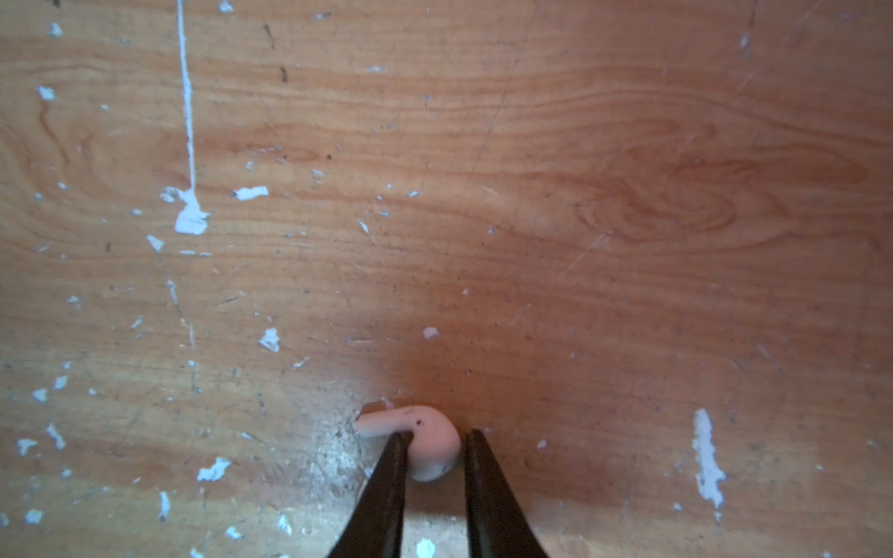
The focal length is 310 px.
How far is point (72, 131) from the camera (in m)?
0.10
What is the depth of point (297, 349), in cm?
10.0
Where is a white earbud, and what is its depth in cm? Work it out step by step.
Position in the image: (435, 444)
Edges: (384, 410), (452, 466)
Apparent size = sqrt((452 - 384)**2 + (466 - 410)**2) = 88 px
True size ~ 2.6 cm
Depth = focal length * true size / apparent size = 310 * 2.6 / 88 = 9.2 cm
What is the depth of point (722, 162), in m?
0.09
